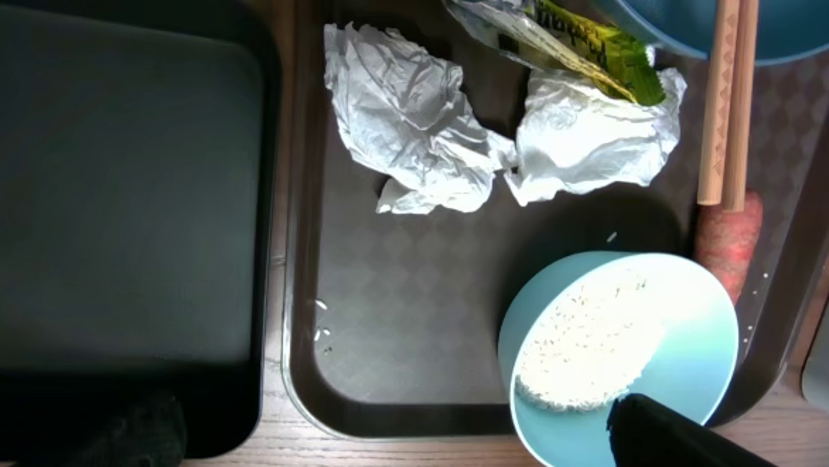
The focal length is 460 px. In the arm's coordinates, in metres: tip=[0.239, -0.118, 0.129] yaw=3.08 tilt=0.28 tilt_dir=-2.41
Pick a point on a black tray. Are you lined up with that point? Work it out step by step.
Black tray: at (108, 94)
Going straight down, the gripper lands at: (339, 254)
Error right in the picture ≈ -0.094 m
Error up in the picture ≈ 0.072 m
Picture right, in the arm's axes = (cos(yaw), sin(yaw)) = (cos(3.08), sin(3.08)) = (-0.998, 0.062)
Picture up, in the arm's axes = (-sin(yaw), cos(yaw)) = (-0.062, -0.998)
Move = error right × picture right + error up × picture up = -0.094 × (-0.998, 0.062) + 0.072 × (-0.062, -0.998) = (0.089, -0.078) m
New position = tip + move = (0.239, -0.118) + (0.089, -0.078) = (0.328, -0.196) m
Length of the move = √(0.089² + (-0.078)²) = 0.118 m
Lined up (within 0.02 m)? 0.118 ≥ 0.02, so no
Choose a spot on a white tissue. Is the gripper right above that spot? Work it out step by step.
White tissue: at (413, 135)
Going straight down, the gripper lands at: (339, 254)
Error right in the picture ≈ 0.029 m
Error up in the picture ≈ 0.057 m
Picture right, in the arm's axes = (cos(yaw), sin(yaw)) = (cos(3.08), sin(3.08)) = (-0.998, 0.062)
Picture up, in the arm's axes = (-sin(yaw), cos(yaw)) = (-0.062, -0.998)
Move = error right × picture right + error up × picture up = 0.029 × (-0.998, 0.062) + 0.057 × (-0.062, -0.998) = (-0.032, -0.055) m
New position = tip + move = (0.239, -0.118) + (-0.032, -0.055) = (0.207, -0.173) m
Length of the move = √((-0.032)² + (-0.055)²) = 0.064 m
Lined up (within 0.02 m)? 0.064 ≥ 0.02, so no
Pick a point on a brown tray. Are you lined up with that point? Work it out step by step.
Brown tray: at (416, 278)
Going straight down, the gripper lands at: (339, 254)
Error right in the picture ≈ 0.039 m
Error up in the picture ≈ -0.014 m
Picture right, in the arm's axes = (cos(yaw), sin(yaw)) = (cos(3.08), sin(3.08)) = (-0.998, 0.062)
Picture up, in the arm's axes = (-sin(yaw), cos(yaw)) = (-0.062, -0.998)
Move = error right × picture right + error up × picture up = 0.039 × (-0.998, 0.062) + (-0.014) × (-0.062, -0.998) = (-0.038, 0.016) m
New position = tip + move = (0.239, -0.118) + (-0.038, 0.016) = (0.201, -0.102) m
Length of the move = √((-0.038)² + 0.016²) = 0.041 m
Lined up (within 0.02 m)? 0.041 ≥ 0.02, so no
